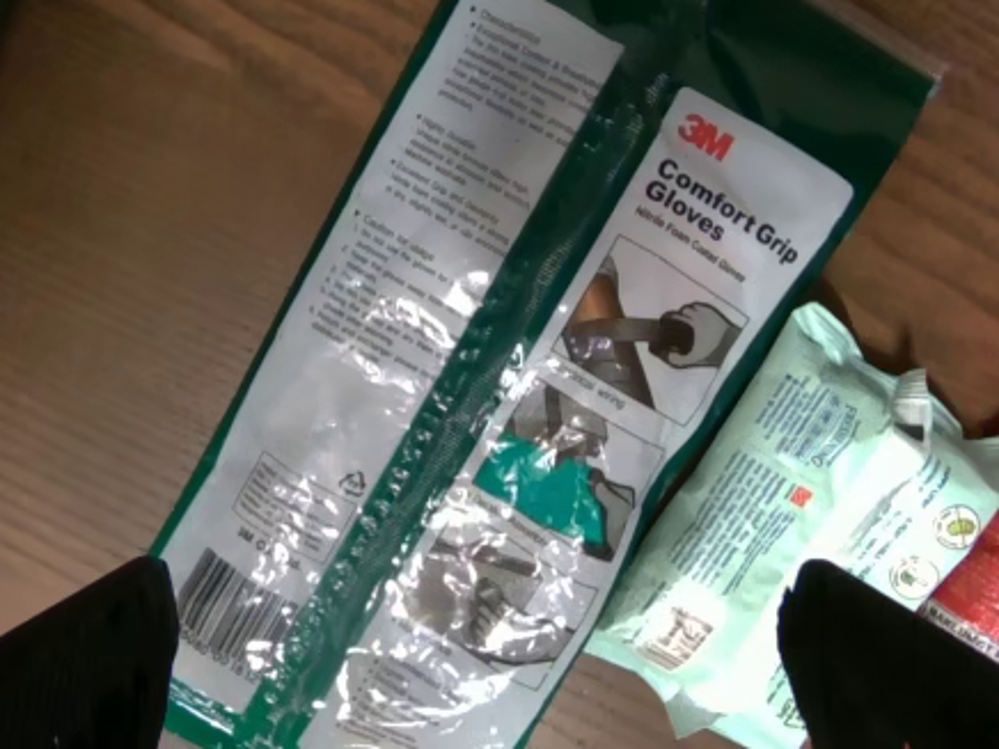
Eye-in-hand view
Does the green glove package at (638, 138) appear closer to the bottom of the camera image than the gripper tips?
No.
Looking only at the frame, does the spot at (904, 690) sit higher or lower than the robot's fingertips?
In the frame, the spot at (904, 690) appears lower than the robot's fingertips.
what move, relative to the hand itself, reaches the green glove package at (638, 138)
I'd say 1.9 inches right, 1.2 inches up and 5.7 inches forward.
